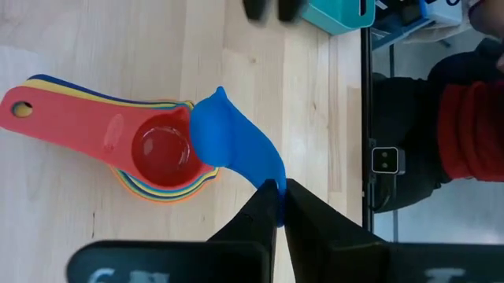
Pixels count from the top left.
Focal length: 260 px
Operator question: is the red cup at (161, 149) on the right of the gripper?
No
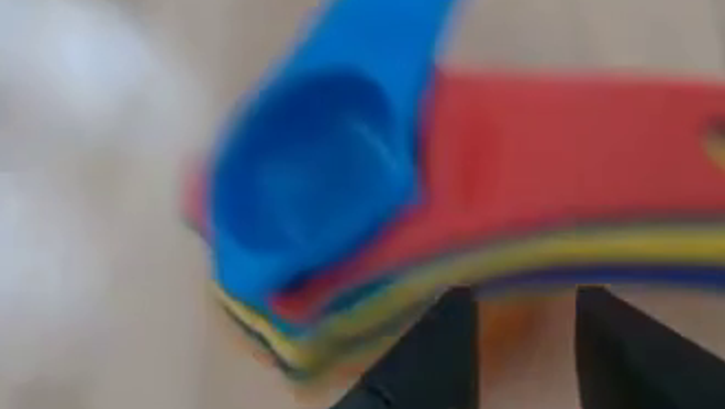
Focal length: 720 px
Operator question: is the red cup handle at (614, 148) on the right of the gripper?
Yes
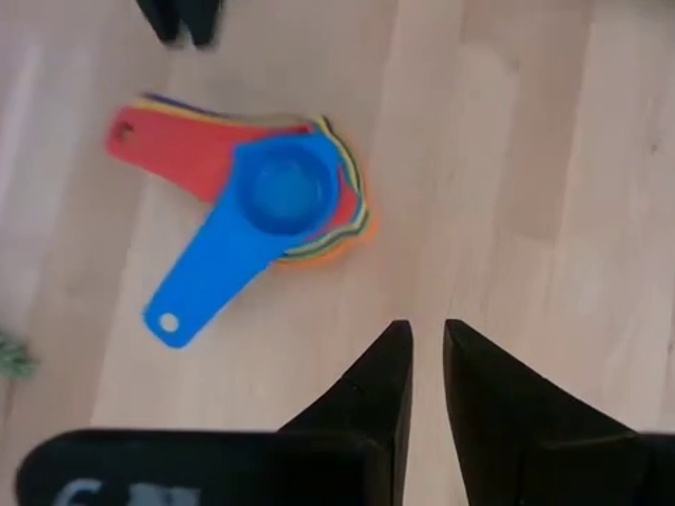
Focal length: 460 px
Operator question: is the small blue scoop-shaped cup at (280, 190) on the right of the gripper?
No
